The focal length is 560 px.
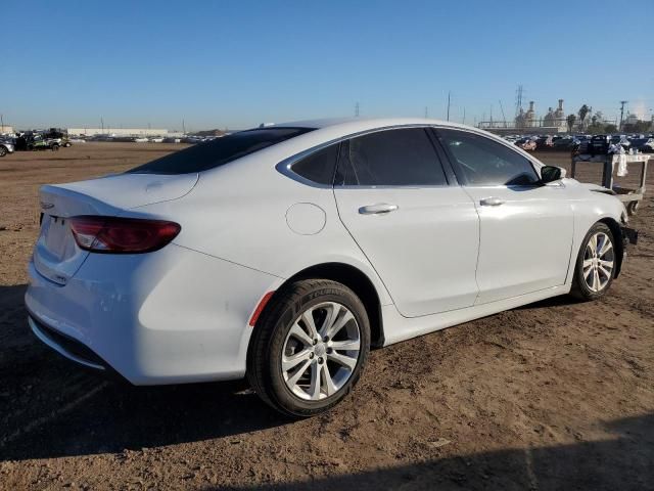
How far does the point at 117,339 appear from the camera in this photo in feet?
8.55

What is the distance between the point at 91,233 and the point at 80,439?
1123mm

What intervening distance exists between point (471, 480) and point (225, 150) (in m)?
2.29

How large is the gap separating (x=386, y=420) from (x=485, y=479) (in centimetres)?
67

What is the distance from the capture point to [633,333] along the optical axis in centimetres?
435

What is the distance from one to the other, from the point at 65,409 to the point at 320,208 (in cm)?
188

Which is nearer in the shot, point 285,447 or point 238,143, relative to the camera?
point 285,447

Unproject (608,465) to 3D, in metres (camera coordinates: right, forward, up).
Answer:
(1.35, 2.68, -1.06)

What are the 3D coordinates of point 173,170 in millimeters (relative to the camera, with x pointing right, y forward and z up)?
(-918, 3326, 448)

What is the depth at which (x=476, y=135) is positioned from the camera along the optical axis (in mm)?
4148

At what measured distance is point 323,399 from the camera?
10.3 feet

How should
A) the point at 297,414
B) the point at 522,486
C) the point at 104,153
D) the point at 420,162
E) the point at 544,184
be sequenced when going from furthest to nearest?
the point at 104,153
the point at 544,184
the point at 420,162
the point at 297,414
the point at 522,486

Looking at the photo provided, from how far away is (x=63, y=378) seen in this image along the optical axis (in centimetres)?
359

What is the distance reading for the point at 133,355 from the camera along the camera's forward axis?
262cm

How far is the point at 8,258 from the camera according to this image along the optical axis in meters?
6.77

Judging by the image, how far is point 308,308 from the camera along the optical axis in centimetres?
296

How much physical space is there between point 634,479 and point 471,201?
191cm

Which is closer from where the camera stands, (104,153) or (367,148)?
(367,148)

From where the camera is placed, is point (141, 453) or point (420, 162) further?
point (420, 162)

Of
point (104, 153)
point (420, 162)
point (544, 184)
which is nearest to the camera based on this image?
point (420, 162)

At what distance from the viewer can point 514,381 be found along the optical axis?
11.7 feet

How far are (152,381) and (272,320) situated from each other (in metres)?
0.64

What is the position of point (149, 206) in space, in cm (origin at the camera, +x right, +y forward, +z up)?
(-86, 269, 19)
